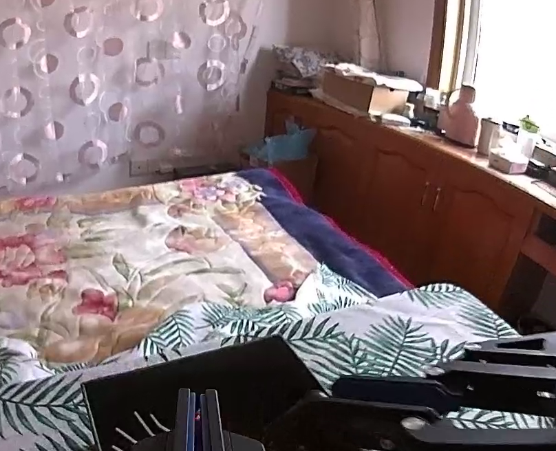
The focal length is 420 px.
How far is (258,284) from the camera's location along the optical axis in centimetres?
92.0

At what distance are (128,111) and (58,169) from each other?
0.432m

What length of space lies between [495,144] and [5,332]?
163.3 cm

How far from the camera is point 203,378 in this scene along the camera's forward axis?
236 mm

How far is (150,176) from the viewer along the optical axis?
2.068 meters

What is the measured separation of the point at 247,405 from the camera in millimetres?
251

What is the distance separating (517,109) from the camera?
1.601 m

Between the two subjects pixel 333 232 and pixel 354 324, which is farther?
pixel 333 232

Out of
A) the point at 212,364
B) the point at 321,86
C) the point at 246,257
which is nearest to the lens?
the point at 212,364

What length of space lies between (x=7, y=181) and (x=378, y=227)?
1.656 m

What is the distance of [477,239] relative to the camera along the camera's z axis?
4.409ft

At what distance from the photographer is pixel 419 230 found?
5.100ft

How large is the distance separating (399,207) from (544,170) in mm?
623

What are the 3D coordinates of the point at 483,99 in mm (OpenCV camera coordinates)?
(876, -553, 1586)

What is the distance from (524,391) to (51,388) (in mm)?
293

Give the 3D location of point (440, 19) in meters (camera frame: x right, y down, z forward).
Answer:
(0.794, -0.985, 1.731)

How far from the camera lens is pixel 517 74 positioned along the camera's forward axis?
1.596 metres

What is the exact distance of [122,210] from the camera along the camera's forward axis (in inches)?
46.81

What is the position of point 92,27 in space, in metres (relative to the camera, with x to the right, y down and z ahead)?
(-0.766, -0.921, 1.617)

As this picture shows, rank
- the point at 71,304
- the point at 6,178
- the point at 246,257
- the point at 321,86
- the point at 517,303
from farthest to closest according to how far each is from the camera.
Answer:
the point at 321,86
the point at 6,178
the point at 517,303
the point at 246,257
the point at 71,304

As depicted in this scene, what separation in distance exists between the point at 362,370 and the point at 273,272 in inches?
25.39

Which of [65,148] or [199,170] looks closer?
[65,148]

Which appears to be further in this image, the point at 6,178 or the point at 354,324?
the point at 6,178
